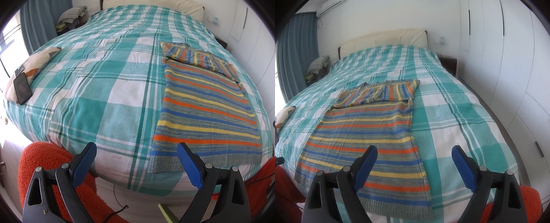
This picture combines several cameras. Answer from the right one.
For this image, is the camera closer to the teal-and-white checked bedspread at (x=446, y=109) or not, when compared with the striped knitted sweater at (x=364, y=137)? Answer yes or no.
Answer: No
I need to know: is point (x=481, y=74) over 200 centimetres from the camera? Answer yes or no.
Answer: No
